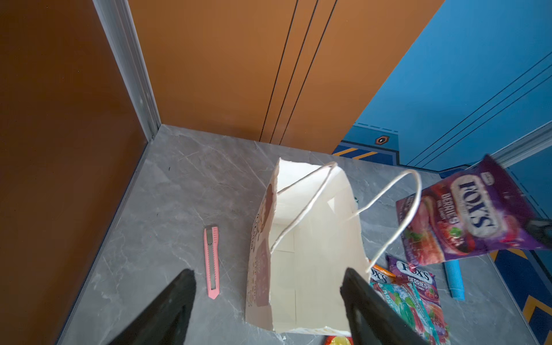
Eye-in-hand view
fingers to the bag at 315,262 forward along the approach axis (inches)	8
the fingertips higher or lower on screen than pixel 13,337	higher
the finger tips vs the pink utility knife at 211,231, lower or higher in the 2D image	lower
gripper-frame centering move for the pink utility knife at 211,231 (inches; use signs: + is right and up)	[-5, -10]
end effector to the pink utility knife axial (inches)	12
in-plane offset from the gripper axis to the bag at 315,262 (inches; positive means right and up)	[4, -10]
